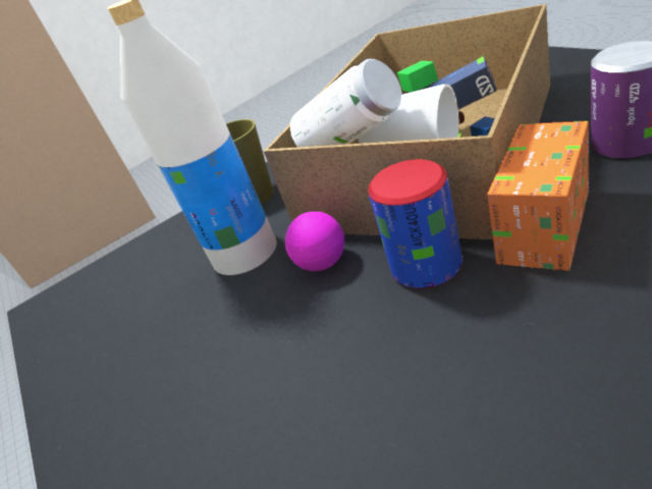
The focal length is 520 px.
The distance from the box near (541, 196) to the jar near (348, 107) is 21.2 cm.
As far as I can tell, the spot at (13, 326) is 69.1 cm from the camera.
Of the jar near (348, 107) and the block near (418, 76), the one sitting further away is the block.
The distance from the camera to the spot at (547, 195) comes out to 44.0 cm.
The camera is separated from the spot at (325, 254) by 55.2 cm.
